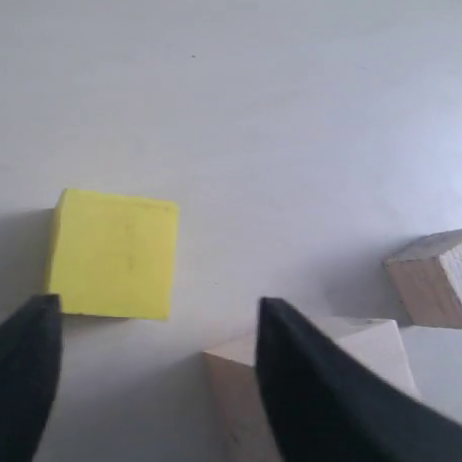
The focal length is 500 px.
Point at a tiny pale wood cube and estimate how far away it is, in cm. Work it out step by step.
Position in the image: (438, 275)
Edges: (435, 234), (435, 326)
Size in the image = 326 - 234 = 92 px
Physical size ≈ 6.3 cm
Distance from the camera = focal length * physical size / size in the image = 500 * 6.3 / 92 = 34.2 cm
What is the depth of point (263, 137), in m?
0.347
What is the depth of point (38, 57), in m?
0.314
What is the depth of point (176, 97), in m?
0.335
